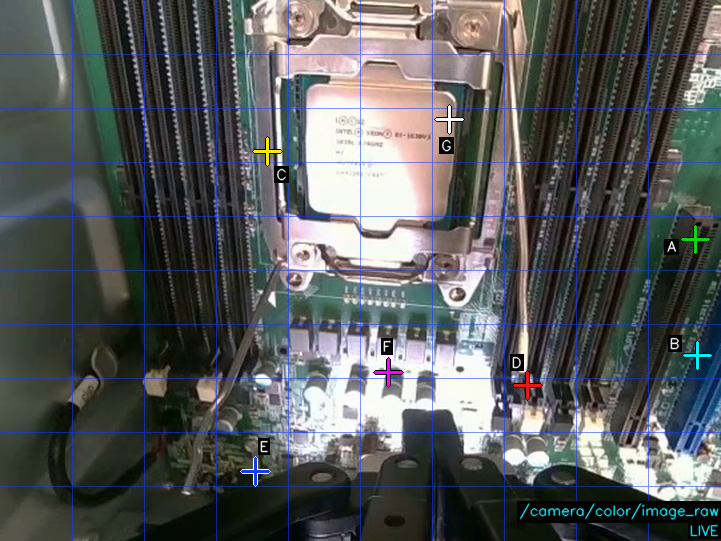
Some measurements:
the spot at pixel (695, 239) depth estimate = 0.146 m
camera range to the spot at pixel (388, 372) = 0.194 m
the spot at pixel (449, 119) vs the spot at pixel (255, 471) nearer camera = the spot at pixel (449, 119)
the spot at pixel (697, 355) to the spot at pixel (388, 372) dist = 0.107 m
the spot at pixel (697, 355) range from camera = 0.172 m
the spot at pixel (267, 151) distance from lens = 0.161 m
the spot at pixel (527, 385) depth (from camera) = 0.180 m
